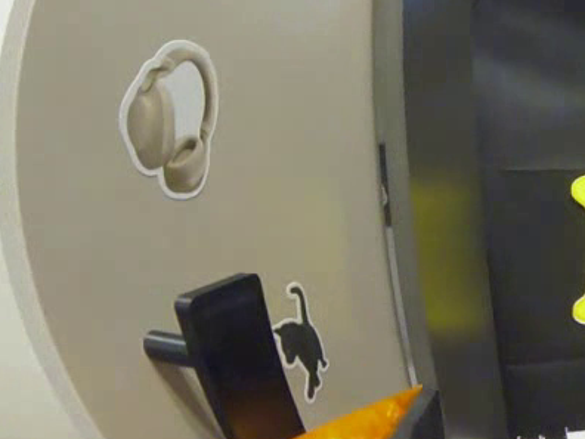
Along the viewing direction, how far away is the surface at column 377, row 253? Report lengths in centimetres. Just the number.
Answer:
31.6
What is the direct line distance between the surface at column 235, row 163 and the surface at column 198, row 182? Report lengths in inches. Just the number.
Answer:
1.0
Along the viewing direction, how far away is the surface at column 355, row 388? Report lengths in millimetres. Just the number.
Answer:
260
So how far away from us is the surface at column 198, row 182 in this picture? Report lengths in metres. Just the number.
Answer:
0.170
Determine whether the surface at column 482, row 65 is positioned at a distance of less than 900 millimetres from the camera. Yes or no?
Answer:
yes
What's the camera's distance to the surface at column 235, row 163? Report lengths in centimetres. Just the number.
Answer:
18.9
